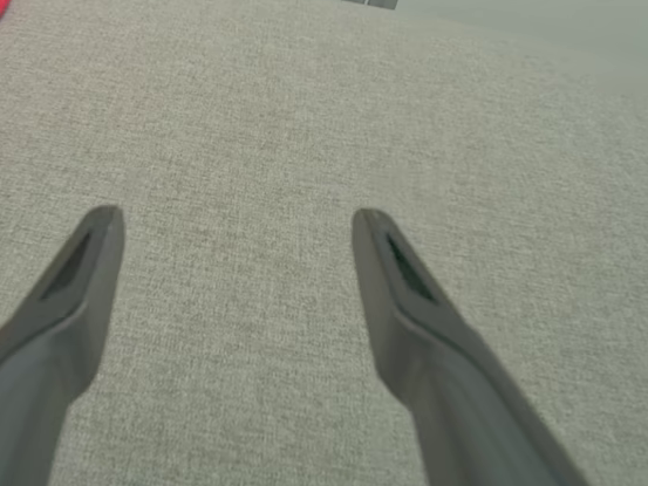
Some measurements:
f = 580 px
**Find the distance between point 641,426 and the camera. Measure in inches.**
8 inches

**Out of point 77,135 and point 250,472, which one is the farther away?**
point 77,135

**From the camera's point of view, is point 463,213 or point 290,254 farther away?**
point 463,213

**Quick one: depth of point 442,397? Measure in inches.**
3 inches

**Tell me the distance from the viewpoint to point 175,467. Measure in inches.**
6 inches

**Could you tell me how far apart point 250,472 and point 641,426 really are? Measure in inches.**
5 inches

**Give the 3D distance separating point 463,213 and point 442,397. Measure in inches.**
8 inches

